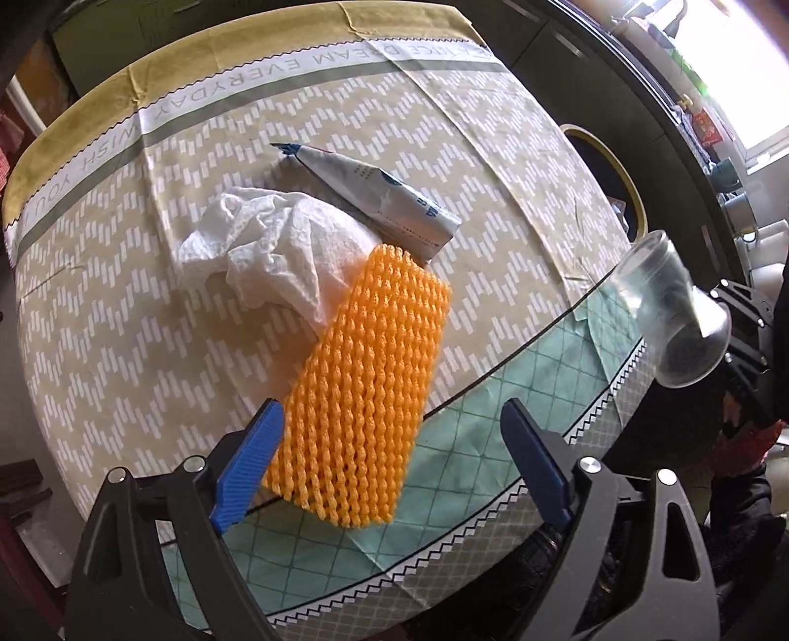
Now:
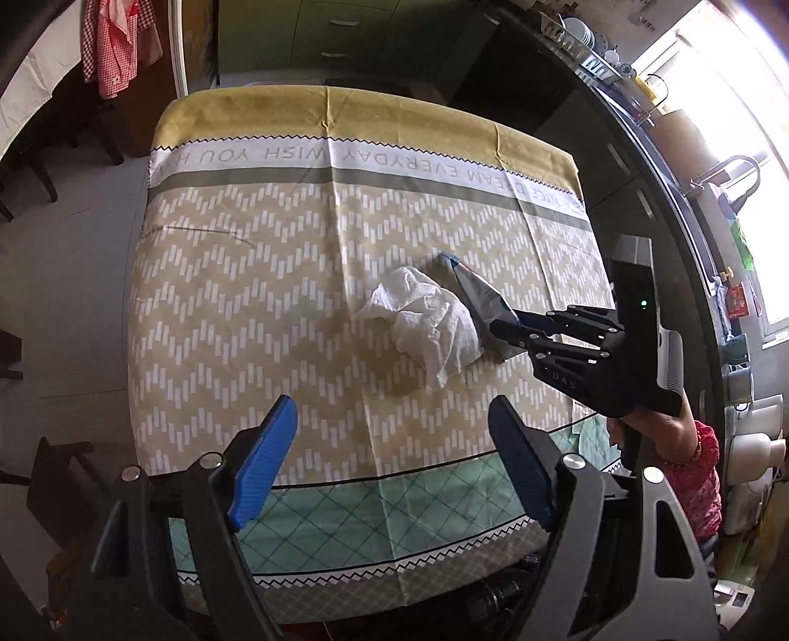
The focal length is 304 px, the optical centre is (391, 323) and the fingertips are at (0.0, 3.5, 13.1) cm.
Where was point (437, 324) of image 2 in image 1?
[273, 247]
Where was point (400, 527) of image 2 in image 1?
[371, 534]
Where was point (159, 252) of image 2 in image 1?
[25, 327]
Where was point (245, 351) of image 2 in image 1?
[108, 388]
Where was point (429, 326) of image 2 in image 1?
[261, 255]
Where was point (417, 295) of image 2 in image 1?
[242, 219]
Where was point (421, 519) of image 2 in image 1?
[395, 516]
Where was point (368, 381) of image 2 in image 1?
[236, 365]
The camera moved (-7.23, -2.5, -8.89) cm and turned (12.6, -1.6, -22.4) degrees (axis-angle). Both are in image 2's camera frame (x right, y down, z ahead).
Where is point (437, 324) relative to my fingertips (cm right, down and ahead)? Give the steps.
Match in image 1: (273, 247)
Lens distortion: small
Corrected for the turn = (273, 247) rotated by (-12.6, 1.6, 22.4) degrees = (311, 279)
Shift in x = 311 - 437 = -126 px
Pixels from centre = 311 - 391 = -80 px
Depth = (focal length * move right - pixels from centre * move ahead) / shift = (304 * (-7.23) - (-80) * (-8.89)) / (-126) = (-2197.92 - 711.2) / (-126) = -2909.12 / (-126) = 23.1 cm
Right of the camera = (x - centre x) * depth / focal length = (437 - 391) * 23.1 / 304 = 3.5 cm
Down from the camera = (y - centre y) * depth / focal length = (324 - 323) * 23.1 / 304 = 0.1 cm
Offset = (right, down, depth) - fingertips = (3.5, 0.1, 23.1) - (0.0, 3.5, 13.1) = (3.5, -3.4, 10.0) cm
If I closed now, would that point be between the fingertips? no
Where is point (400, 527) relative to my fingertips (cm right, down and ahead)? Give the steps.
Match in image 1: (371, 534)
Lens distortion: too large to triangulate
Depth: about 21.5 cm
Right of the camera: about 0.8 cm
Down from the camera: about 17.3 cm
Offset = (right, down, depth) - fingertips = (0.8, 17.3, 21.5) - (0.0, 3.5, 13.1) = (0.8, 13.8, 8.4) cm
If I closed now, would that point be between the fingertips? no
